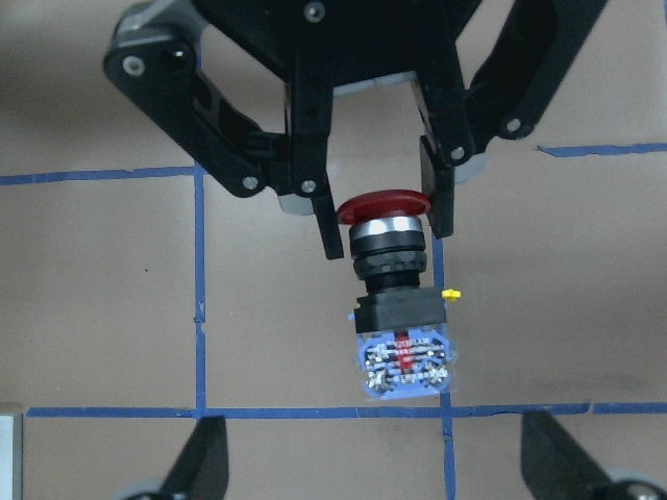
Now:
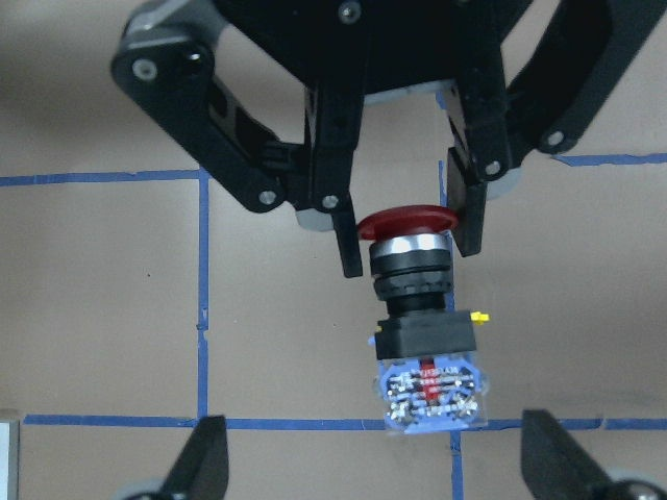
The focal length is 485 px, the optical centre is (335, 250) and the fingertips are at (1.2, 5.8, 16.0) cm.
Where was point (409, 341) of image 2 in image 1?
[384, 315]
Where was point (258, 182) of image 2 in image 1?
[241, 169]
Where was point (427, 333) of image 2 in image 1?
[402, 308]
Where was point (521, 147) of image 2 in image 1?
[483, 134]
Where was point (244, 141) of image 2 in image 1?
[227, 131]
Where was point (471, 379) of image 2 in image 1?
[442, 349]
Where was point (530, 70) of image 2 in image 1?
[491, 63]
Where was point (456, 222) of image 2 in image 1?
[429, 206]
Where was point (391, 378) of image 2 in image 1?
[369, 349]
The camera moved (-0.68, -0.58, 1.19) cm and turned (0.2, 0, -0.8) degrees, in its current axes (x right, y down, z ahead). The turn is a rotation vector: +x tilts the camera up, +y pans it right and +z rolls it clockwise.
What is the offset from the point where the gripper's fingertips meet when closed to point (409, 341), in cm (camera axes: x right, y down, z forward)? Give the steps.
Match in image 1: (384, 315)
Lens distortion: small
With the camera's turn undone = (384, 315) rotated by (-0.2, 0, 0.8) degrees = (383, 317)
Disparity in x = 383 - 409 = -26 px
Pixels from centre = 383 - 335 = 48 px
Depth = (focal length × move right - pixels from centre × move ahead) / disparity = (485 × (-0.68) - 48 × 1.19) / (-26) = (-329.8 - 57.12) / (-26) = -386.92 / (-26) = 14.9 cm
Right of the camera = (x - centre x) × depth / focal length = (409 - 335) × 14.9 / 485 = 2.3 cm
Down from the camera = (y - centre y) × depth / focal length = (341 - 250) × 14.9 / 485 = 2.8 cm
From the fingertips = (right, down, depth) - fingertips = (2.3, 2.8, 14.9) - (1.2, 5.8, 16.0) = (1.1, -3.0, -1.1) cm
Is that point where the fingertips would close? no
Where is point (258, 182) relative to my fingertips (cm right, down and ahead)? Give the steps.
Match in image 1: (241, 169)
Lens distortion: small
With the camera's turn undone = (241, 169) rotated by (-0.2, 0, 0.8) degrees = (242, 169)
Disparity in x = 242 - 258 = -16 px
Pixels from centre = 242 - 335 = -93 px
Depth = (focal length × move right - pixels from centre × move ahead) / disparity = (485 × (-0.68) - (-93) × 1.19) / (-16) = (-329.8 - (-110.67)) / (-16) = -219.13 / (-16) = 13.7 cm
Right of the camera = (x - centre x) × depth / focal length = (258 - 335) × 13.7 / 485 = -2.2 cm
Down from the camera = (y - centre y) × depth / focal length = (182 - 250) × 13.7 / 485 = -1.9 cm
From the fingertips = (right, down, depth) - fingertips = (-2.2, -1.9, 13.7) - (1.2, 5.8, 16.0) = (-3.4, -7.7, -2.3) cm
Is that point where the fingertips would close? no
